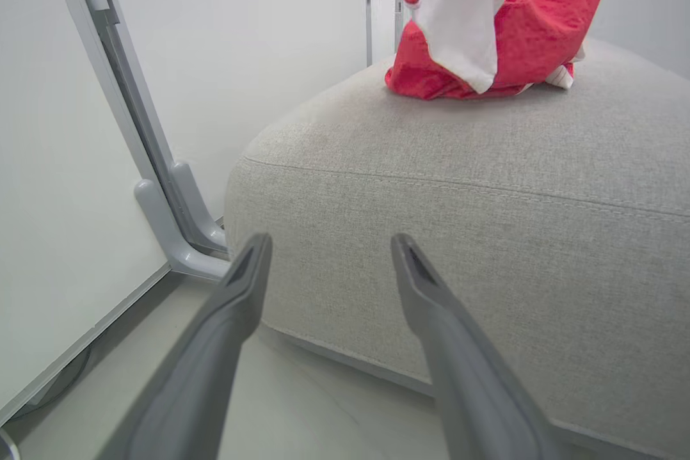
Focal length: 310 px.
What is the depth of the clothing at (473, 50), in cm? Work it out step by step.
Physical size ~ 16.6 cm
Edges: (397, 50), (583, 50)
Size in the image = 583 - 397 = 186 px
Distance = focal length * physical size / size in the image = 310 * 16.6 / 186 = 27.7 cm
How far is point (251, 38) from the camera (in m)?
0.70
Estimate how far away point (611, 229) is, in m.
0.20
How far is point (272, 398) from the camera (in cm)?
44.4
